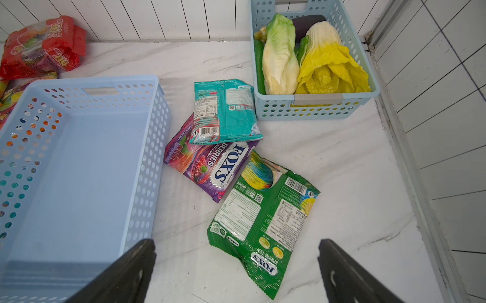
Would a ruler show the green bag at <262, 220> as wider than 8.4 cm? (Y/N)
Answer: Y.
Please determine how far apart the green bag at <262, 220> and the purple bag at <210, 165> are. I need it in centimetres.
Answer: 12.5 cm
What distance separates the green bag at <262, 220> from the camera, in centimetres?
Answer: It's roughly 27.4 cm from the lens.
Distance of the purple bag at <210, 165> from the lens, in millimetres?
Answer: 309 mm, roughly.
